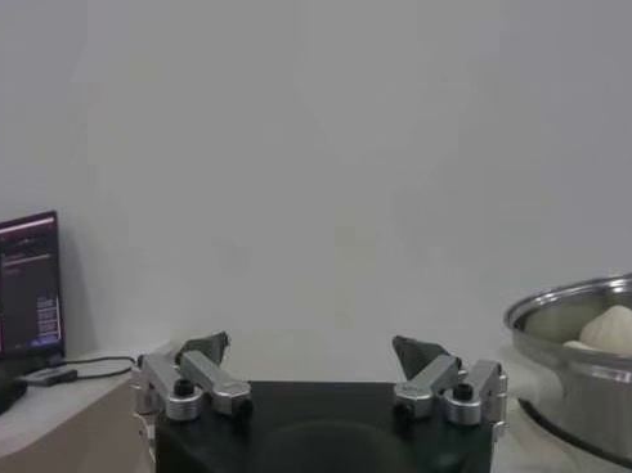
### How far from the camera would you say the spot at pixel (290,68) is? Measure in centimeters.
69.0 cm

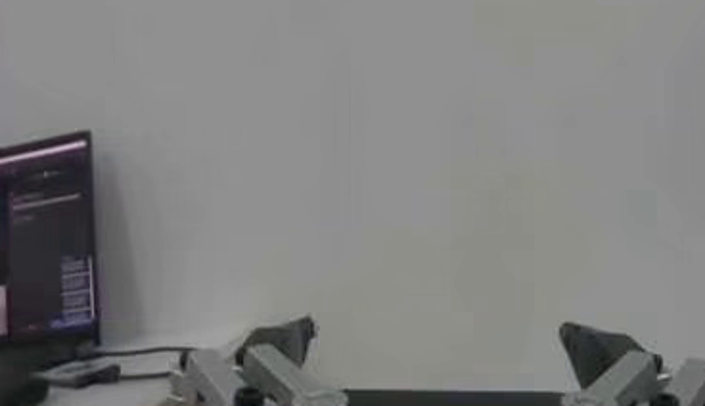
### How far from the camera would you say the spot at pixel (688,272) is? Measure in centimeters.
60.8 cm

